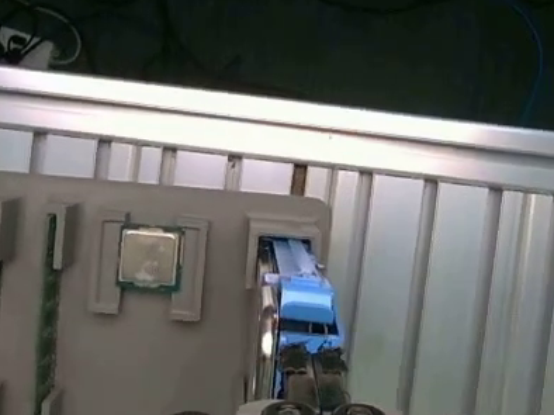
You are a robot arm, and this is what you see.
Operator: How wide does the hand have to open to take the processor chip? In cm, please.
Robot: 3.4 cm
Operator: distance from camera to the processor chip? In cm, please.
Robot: 31.5 cm
